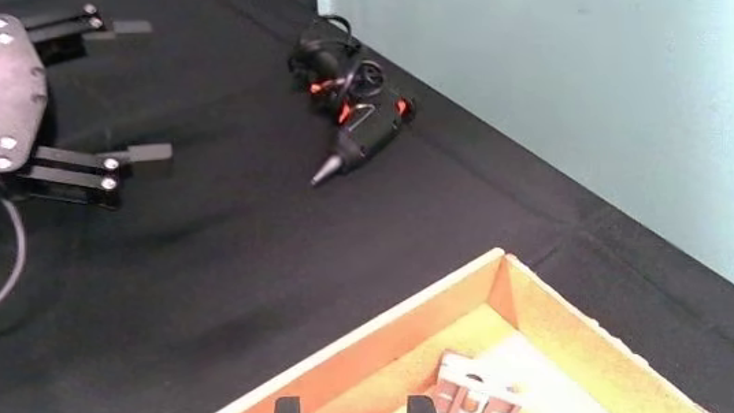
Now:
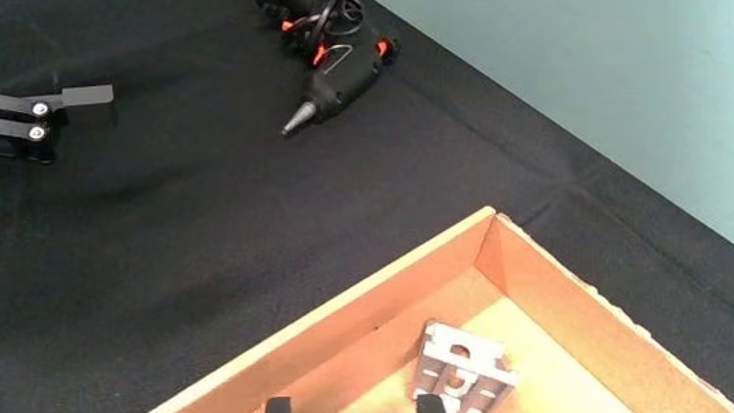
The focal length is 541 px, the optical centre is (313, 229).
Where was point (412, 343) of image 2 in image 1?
[431, 372]
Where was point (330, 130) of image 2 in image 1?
[355, 181]
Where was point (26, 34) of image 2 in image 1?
[84, 97]
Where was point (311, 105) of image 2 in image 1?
[337, 159]
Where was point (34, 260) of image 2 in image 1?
[92, 295]
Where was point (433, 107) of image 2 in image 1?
[449, 159]
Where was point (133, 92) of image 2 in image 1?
[179, 146]
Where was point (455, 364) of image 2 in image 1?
[467, 386]
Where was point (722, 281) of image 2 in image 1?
[723, 319]
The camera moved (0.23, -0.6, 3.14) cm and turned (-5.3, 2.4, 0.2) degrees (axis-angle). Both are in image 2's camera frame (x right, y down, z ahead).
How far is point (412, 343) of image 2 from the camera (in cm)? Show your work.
Match in image 1: (431, 372)
Lens distortion: small
With the camera's turn undone = (431, 372) rotated by (5.3, -2.4, -0.2) degrees = (406, 318)
Parallax in y = 318 - 343 = -25 px
Pixels from centre = 318 - 229 = 89 px
Depth = (focal length × move down - pixels from centre × move ahead) / parallax = (541 × (-0.6) - 89 × 3.14) / (-25) = (-324.6 - 279.46) / (-25) = -604.06 / (-25) = 24.2 cm
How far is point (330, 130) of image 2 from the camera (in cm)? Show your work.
Match in image 1: (355, 181)
Lens distortion: small
With the camera's turn undone = (355, 181) rotated by (5.3, -2.4, -0.2) degrees = (332, 130)
Parallax in x = 332 - 330 = 2 px, too small to triangulate
Estimated depth ≈ 34.2 cm
